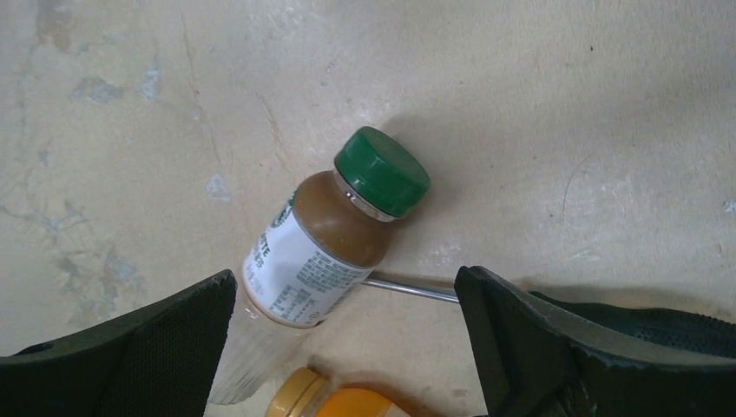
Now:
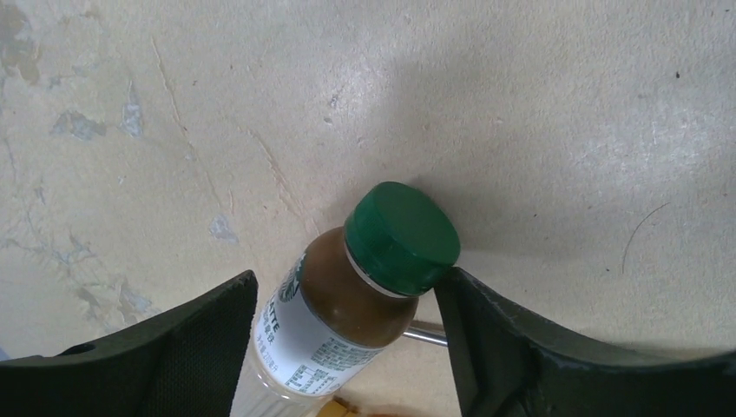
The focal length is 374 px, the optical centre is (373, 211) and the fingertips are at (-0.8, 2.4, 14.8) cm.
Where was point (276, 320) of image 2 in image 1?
[267, 245]
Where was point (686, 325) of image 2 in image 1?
[616, 265]
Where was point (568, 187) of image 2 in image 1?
[516, 141]
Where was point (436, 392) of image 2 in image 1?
[405, 352]
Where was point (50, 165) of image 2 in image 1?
[61, 128]
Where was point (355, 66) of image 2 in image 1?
[349, 38]
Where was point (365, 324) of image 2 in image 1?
[349, 239]
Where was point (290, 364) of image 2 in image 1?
[276, 286]
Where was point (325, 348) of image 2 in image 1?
[310, 264]
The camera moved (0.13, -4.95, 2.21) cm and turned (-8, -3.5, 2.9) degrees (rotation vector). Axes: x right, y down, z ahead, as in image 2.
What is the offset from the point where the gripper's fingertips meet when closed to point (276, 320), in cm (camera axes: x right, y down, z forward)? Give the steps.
Match in image 1: (267, 245)
Lens distortion: small
Without the rotation = (267, 245) rotated by (8, 3.5, -2.9) degrees = (292, 197)
Disparity in y = 197 - 320 = -123 px
Pixels from centre = 197 - 211 = -14 px
Depth = (focal length × move down - pixels from centre × move ahead) / disparity = (374 × (-4.95) - (-14) × 2.21) / (-123) = (-1851.3 - (-30.94)) / (-123) = -1820.36 / (-123) = 14.8 cm
Right of the camera = (x - centre x) × depth / focal length = (276 - 373) × 14.8 / 374 = -3.8 cm
Down from the camera = (y - centre y) × depth / focal length = (320 - 211) × 14.8 / 374 = 4.3 cm
Offset = (right, down, depth) - fingertips = (-3.8, 4.3, 14.8) - (-0.8, 2.4, 14.8) = (-3.0, 1.9, 0.0) cm
Between the fingers? maybe
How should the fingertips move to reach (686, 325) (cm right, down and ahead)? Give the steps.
Match in image 1: (616, 265)
Lens distortion: small
Without the rotation = (616, 265) rotated by (8, 3.5, -2.9) degrees = (649, 200)
Disparity in y = 200 - 325 = -125 px
Pixels from centre = 200 - 211 = -11 px
Depth = (focal length × move down - pixels from centre × move ahead) / disparity = (374 × (-4.95) - (-11) × 2.21) / (-125) = (-1851.3 - (-24.31)) / (-125) = -1826.99 / (-125) = 14.6 cm
Right of the camera ≈ 12.4 cm
Down from the camera ≈ 4.5 cm
Offset = (right, down, depth) - fingertips = (12.4, 4.5, 14.6) - (-0.8, 2.4, 14.8) = (13.2, 2.1, -0.2) cm
Between the fingers? no
